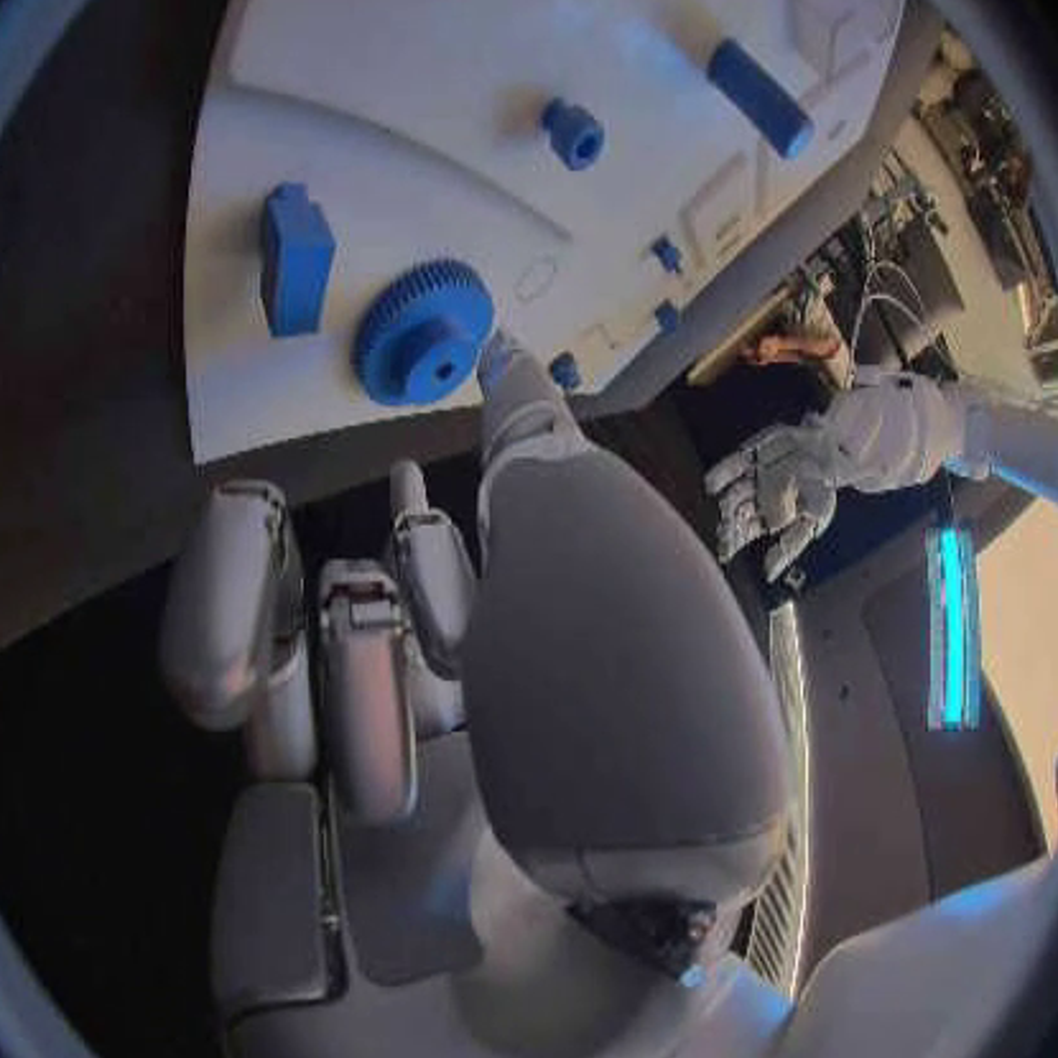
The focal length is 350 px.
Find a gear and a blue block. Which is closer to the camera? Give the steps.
Gear: at (421, 332), depth ≈ 11.8 cm
Blue block: at (294, 256), depth ≈ 5.6 cm
Depths: 5.6 < 11.8
Closer: blue block
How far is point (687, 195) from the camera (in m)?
0.15
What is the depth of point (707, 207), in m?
0.15
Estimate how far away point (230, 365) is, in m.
0.09
